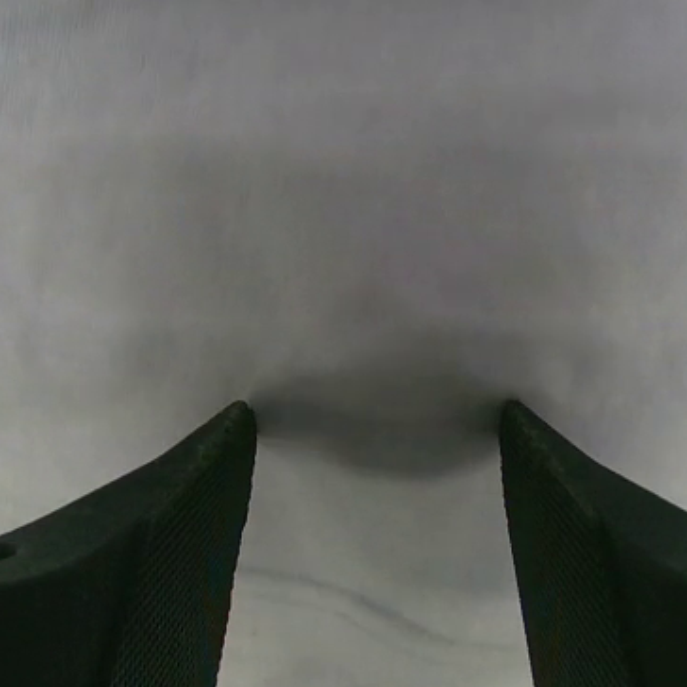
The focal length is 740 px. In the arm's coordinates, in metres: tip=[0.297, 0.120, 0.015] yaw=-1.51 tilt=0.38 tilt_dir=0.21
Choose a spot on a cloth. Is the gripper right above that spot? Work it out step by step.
Cloth: pixel (378, 150)
Spot straight below the gripper: (376, 410)
Error right in the picture ~ 0.000 m
Error up in the picture ~ 0.054 m
Picture right, in the arm's axes = (cos(yaw), sin(yaw)) = (cos(-1.51), sin(-1.51)) = (0.061, -0.998)
Picture up, in the arm's axes = (-sin(yaw), cos(yaw)) = (0.998, 0.061)
Move = error right * picture right + error up * picture up = 0.000 * (0.061, -0.998) + 0.054 * (0.998, 0.061) = (0.054, 0.003) m
New position = tip + move = (0.297, 0.120) + (0.054, 0.003) = (0.351, 0.123) m
Distance to move = sqrt(0.054**2 + 0.003**2) = 0.054 m
Lined up (within 0.02 m)? 0.054 >= 0.02, so no
